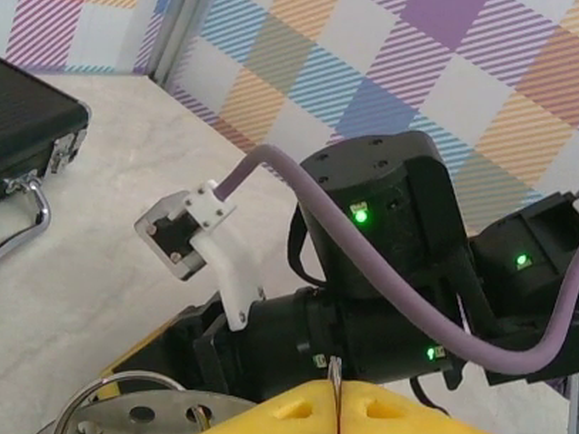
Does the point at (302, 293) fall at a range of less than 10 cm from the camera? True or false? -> false
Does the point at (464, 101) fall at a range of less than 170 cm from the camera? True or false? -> true
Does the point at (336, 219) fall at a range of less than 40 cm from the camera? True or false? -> true
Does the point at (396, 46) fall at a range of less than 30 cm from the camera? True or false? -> false
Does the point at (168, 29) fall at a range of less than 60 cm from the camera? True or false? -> false
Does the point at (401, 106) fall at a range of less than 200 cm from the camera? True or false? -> true
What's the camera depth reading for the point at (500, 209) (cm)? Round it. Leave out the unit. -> 70
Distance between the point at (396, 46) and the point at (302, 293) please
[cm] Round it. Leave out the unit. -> 52
